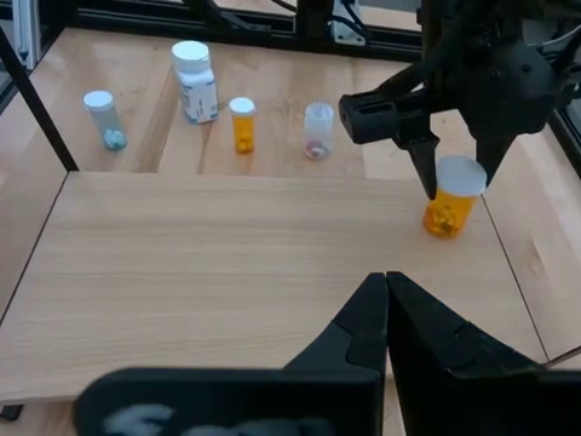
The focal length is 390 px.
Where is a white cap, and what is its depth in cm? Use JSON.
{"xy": [462, 176], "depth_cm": 33.2}
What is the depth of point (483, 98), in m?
0.240
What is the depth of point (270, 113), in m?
0.516
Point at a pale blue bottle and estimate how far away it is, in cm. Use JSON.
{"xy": [101, 118], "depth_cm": 40.4}
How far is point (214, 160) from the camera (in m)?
0.449
